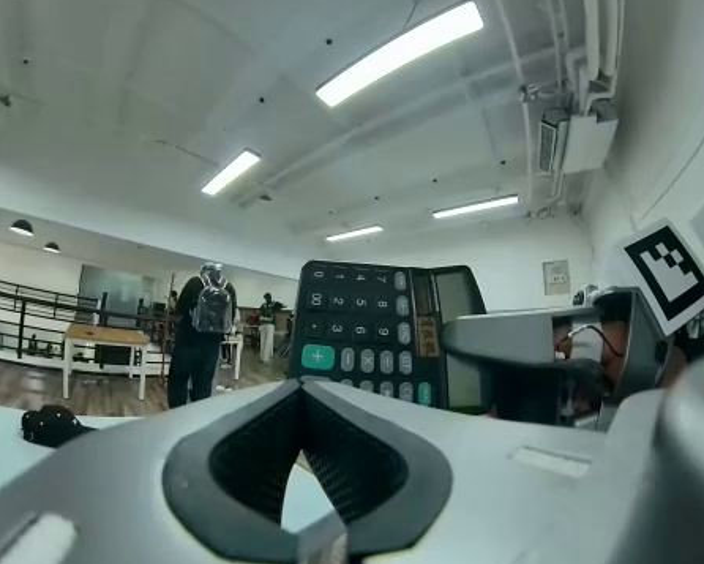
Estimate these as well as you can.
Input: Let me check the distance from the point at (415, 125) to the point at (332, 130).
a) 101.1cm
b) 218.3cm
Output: a
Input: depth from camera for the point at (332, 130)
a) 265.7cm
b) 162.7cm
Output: a
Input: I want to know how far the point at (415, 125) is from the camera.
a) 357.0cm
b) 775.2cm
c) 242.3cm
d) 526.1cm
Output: c
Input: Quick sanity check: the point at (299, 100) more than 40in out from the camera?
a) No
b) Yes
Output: b
